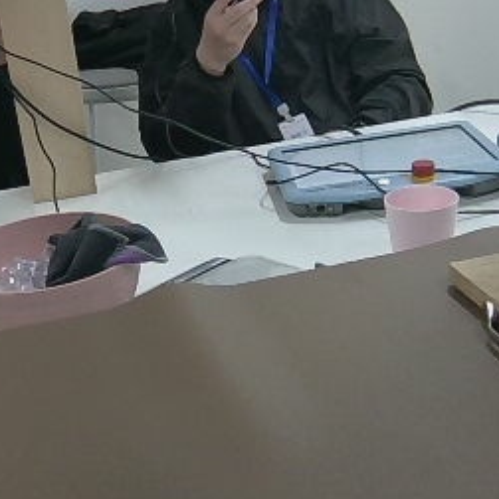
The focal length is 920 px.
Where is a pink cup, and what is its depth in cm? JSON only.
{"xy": [422, 208], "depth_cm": 98.3}
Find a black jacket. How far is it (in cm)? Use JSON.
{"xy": [343, 70], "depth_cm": 174.2}
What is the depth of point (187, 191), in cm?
131.8
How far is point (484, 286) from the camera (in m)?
0.68
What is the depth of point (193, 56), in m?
1.61
